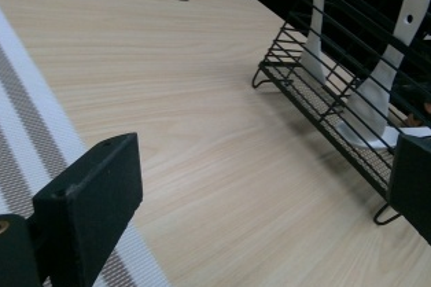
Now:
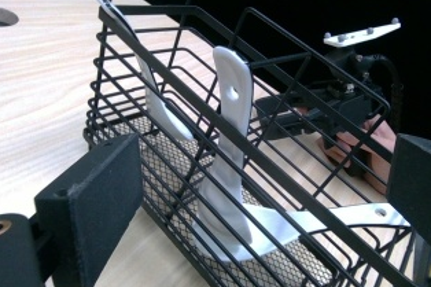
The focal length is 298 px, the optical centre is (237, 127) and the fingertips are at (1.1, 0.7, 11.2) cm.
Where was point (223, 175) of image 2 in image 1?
[381, 77]
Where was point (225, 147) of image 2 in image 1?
[389, 57]
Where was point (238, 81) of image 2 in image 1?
[418, 9]
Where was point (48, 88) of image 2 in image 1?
[218, 42]
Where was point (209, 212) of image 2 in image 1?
[354, 116]
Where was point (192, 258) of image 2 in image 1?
[339, 143]
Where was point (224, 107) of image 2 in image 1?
[397, 29]
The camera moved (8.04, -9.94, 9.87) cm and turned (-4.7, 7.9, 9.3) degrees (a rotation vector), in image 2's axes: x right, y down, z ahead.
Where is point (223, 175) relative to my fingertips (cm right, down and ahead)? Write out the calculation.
In image 1: (381, 77)
Lens distortion: small
With the camera's turn undone = (381, 77) rotated by (4.7, -7.9, -9.3) degrees = (324, 36)
Disparity in y = 36 - 175 = -139 px
Pixels from centre = 36 - 127 = -91 px
Depth = (focal length * move down - pixels from centre * move ahead) / disparity = (298 * (-9.94) - (-91) * 9.87) / (-139) = (-2962.12 - (-898.17)) / (-139) = -2063.95 / (-139) = 14.8 cm
Right of the camera = (x - centre x) * depth / focal length = (223 - 237) * 14.8 / 298 = -0.7 cm
Down from the camera = (y - centre y) * depth / focal length = (175 - 127) * 14.8 / 298 = 2.4 cm
From the fingertips = (right, down, depth) - fingertips = (-0.7, 2.4, 14.8) - (1.1, 0.7, 11.2) = (-1.8, 1.7, 3.6) cm
Between the fingers? no
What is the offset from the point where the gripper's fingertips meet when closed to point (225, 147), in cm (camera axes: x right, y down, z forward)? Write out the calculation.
In image 1: (389, 57)
Lens distortion: small
With the camera's turn undone = (389, 57) rotated by (4.7, -7.9, -9.3) degrees = (329, 15)
Disparity in y = 15 - 147 = -132 px
Pixels from centre = 15 - 127 = -112 px
Depth = (focal length * move down - pixels from centre * move ahead) / disparity = (298 * (-9.94) - (-112) * 9.87) / (-132) = (-2962.12 - (-1105.44)) / (-132) = -1856.68 / (-132) = 14.1 cm
Right of the camera = (x - centre x) * depth / focal length = (225 - 237) * 14.1 / 298 = -0.6 cm
Down from the camera = (y - centre y) * depth / focal length = (147 - 127) * 14.1 / 298 = 0.9 cm
From the fingertips = (right, down, depth) - fingertips = (-0.6, 0.9, 14.1) - (1.1, 0.7, 11.2) = (-1.7, 0.2, 2.9) cm
Between the fingers? no
